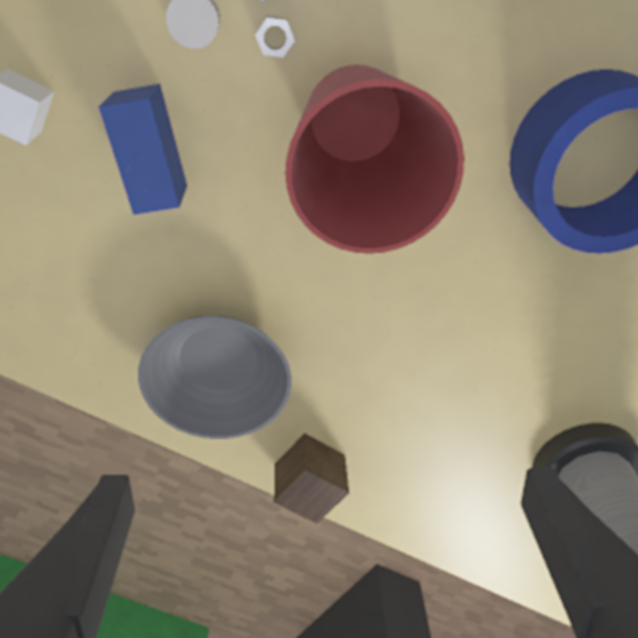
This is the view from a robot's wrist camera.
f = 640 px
Input: How far off is the cube located at 15,106 from the nut located at 270,48?
Output: Roughly 14.6 centimetres.
Input: The block located at 145,148 closer than 20 centimetres to the lens? True or false?
Output: False.
Input: Of the two, the nut located at 270,48 and the spot at 324,557, which one is farther back?
Output: The spot at 324,557.
Input: Determine whether the cup located at 372,161 or the bowl located at 214,377 is closer to the camera.
Output: The cup.
Input: Who is nearer to the camera, the spot at 188,108 or the spot at 32,375?
Output: The spot at 188,108.
Input: Range to the cube located at 15,106?
Output: Roughly 35.5 centimetres.
